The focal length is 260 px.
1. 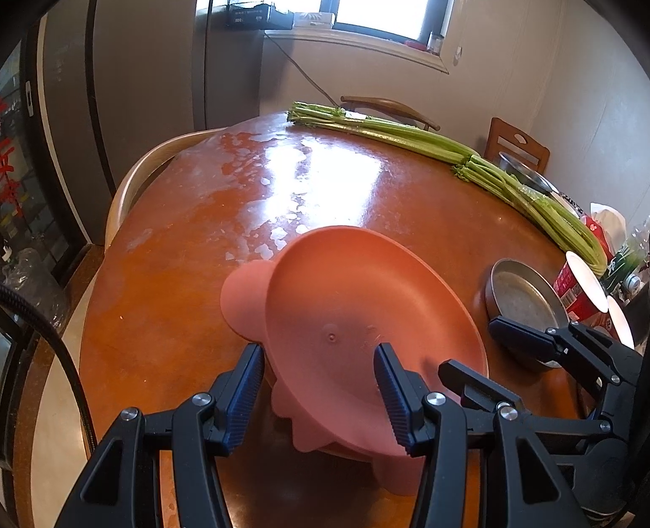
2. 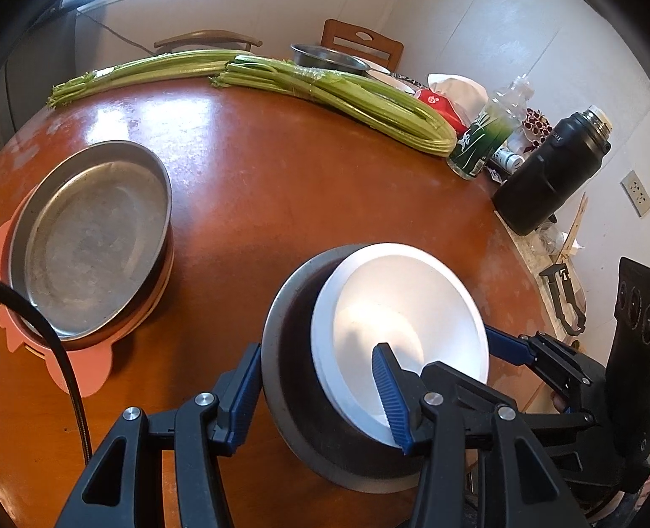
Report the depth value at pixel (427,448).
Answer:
approx. 0.060 metres
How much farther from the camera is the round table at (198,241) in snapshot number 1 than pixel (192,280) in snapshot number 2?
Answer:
0.058 metres
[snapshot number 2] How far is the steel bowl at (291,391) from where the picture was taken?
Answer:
approx. 0.101 metres
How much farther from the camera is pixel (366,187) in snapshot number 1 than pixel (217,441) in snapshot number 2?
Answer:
0.266 metres
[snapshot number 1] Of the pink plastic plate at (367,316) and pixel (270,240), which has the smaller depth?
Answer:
the pink plastic plate at (367,316)
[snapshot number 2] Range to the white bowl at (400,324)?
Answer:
approx. 0.162 metres
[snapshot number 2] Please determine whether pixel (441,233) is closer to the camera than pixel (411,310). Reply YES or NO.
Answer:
NO
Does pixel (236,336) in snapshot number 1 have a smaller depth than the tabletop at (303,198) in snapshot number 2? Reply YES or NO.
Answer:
YES
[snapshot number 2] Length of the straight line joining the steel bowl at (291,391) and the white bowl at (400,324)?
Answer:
approx. 0.091 metres
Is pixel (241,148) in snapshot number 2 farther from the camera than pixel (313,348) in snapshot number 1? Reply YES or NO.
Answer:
YES
